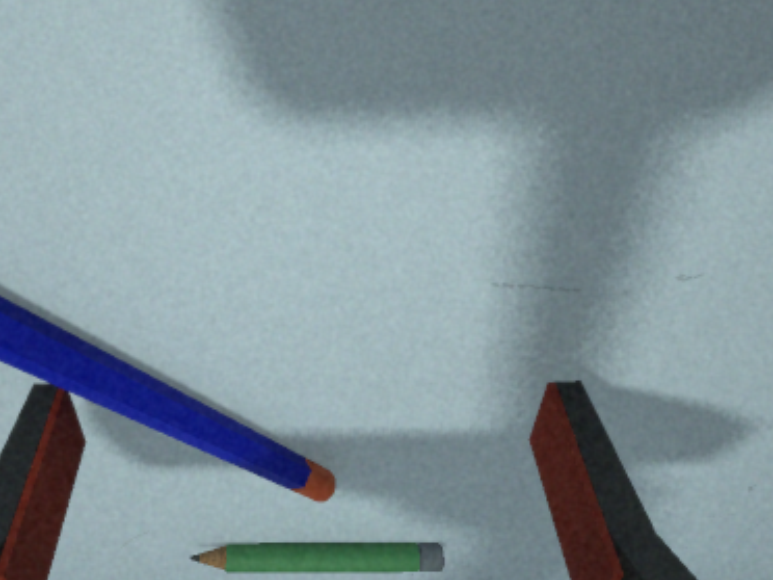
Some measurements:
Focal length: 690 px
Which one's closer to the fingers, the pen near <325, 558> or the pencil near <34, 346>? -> pencil
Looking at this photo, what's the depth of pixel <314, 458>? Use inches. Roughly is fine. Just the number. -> 6
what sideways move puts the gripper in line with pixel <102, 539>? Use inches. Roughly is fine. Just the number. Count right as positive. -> -3
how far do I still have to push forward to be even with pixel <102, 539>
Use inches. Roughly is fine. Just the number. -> 2
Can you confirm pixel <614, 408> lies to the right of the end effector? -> Yes
